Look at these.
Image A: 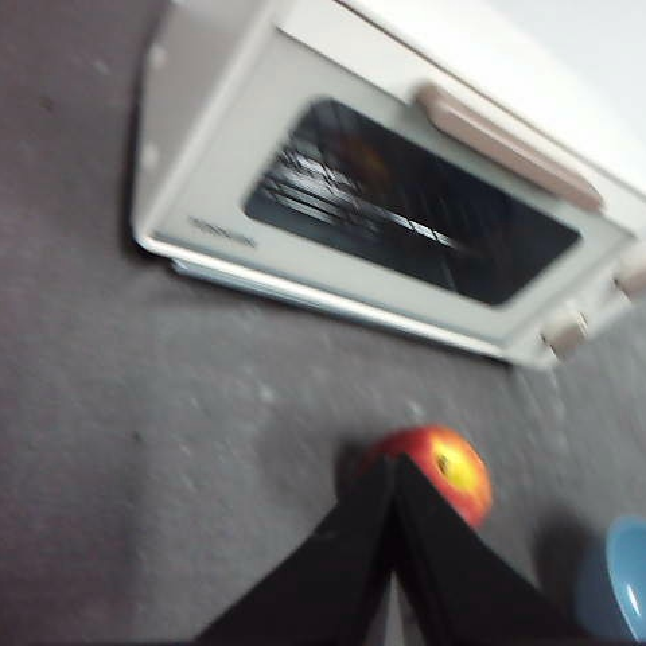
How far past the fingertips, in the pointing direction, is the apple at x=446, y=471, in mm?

~182 mm.

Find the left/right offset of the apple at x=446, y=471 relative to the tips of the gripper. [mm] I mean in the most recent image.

28 mm to the right.

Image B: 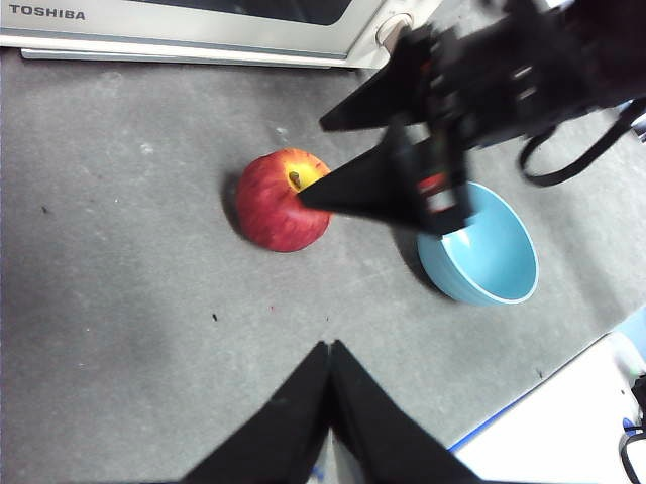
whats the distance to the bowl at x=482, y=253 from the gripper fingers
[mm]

~380 mm.

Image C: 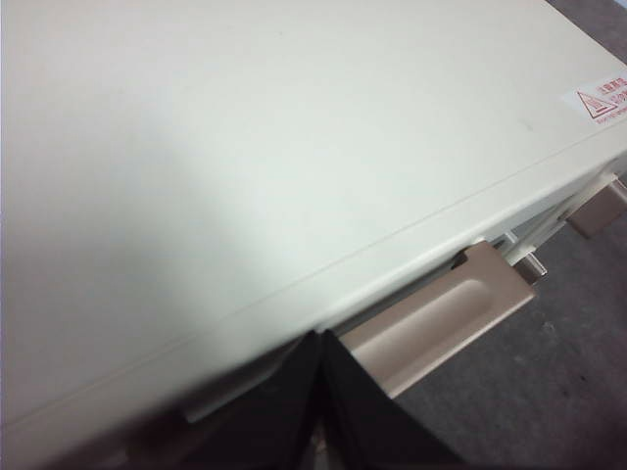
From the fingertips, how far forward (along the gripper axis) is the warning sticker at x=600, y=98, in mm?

~103 mm.

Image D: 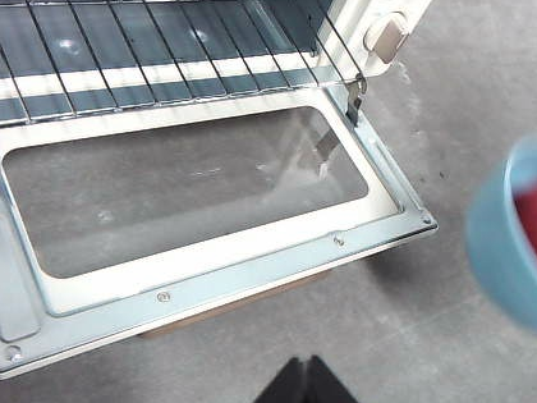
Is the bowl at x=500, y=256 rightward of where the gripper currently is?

Yes.

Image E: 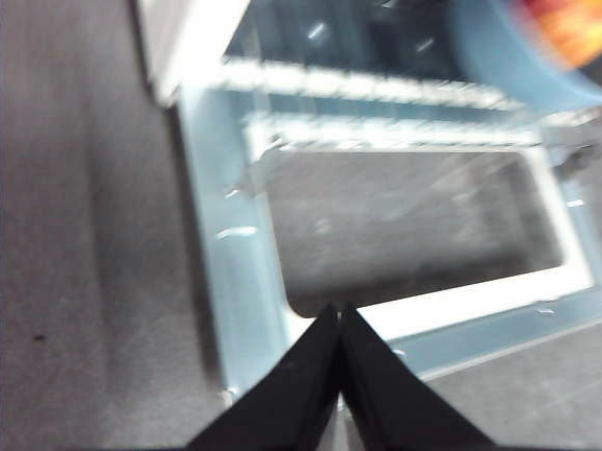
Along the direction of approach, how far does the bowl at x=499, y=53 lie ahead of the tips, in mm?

~175 mm.

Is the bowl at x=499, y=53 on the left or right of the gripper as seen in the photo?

Right.

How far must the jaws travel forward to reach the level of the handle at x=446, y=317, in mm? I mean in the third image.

~18 mm.

